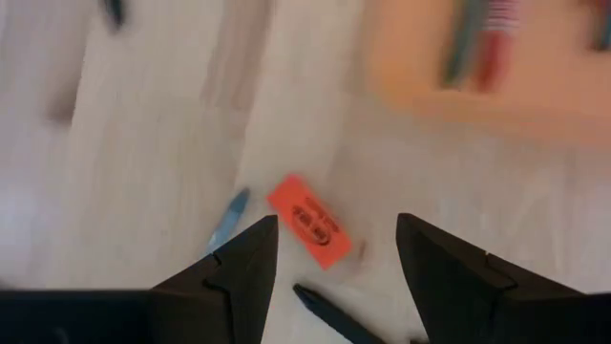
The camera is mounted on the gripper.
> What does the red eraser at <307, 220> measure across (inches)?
That'd be about 0.8 in.
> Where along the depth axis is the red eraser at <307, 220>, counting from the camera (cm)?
That's 16.1 cm.
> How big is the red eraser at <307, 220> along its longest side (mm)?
Somewhere around 51 mm.
